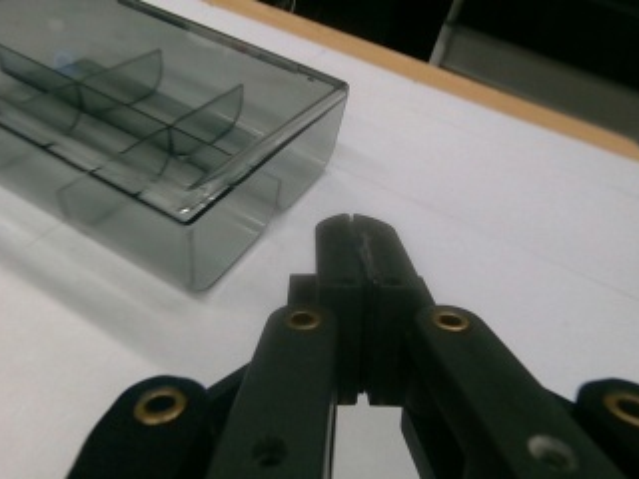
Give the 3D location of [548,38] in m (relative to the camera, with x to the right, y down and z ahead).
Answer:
(0.731, -0.642, 1.382)

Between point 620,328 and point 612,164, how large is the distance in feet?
0.529

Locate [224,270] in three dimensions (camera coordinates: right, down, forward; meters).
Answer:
(-0.039, 0.013, 0.180)

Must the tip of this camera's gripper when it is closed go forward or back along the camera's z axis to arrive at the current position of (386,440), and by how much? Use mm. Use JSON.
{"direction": "forward", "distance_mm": 32}

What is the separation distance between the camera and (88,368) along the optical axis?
143mm

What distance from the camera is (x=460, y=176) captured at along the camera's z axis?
265mm

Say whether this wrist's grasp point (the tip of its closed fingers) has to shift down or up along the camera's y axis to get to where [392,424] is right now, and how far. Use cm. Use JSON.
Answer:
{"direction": "down", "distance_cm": 5.6}

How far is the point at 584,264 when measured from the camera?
0.746 feet

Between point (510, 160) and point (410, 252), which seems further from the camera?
point (510, 160)

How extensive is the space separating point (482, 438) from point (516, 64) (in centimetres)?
167.5

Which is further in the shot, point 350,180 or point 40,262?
point 350,180

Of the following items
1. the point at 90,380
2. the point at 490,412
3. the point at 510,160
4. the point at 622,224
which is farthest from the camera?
the point at 510,160

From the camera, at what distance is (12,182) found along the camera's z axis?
19.1 centimetres

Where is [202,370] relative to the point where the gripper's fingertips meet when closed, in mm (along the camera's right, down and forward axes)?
(-48, 39, 37)

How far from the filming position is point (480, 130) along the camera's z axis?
0.311m

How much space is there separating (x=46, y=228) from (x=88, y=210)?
24mm

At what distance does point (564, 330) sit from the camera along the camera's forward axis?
0.193 m

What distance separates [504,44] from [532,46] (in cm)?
8.7

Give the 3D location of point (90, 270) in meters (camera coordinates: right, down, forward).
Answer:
(-0.090, 0.012, 0.170)

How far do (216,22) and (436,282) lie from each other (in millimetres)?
300

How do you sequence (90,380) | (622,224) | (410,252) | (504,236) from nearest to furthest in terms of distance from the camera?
(90,380)
(410,252)
(504,236)
(622,224)

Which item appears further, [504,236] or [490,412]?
[504,236]

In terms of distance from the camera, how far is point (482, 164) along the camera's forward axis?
0.280 meters

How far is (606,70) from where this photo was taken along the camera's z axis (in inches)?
53.71

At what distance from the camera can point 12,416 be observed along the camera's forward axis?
12.9 cm

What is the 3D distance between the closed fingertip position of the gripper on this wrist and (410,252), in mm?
103

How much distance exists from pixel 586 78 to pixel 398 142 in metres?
1.460
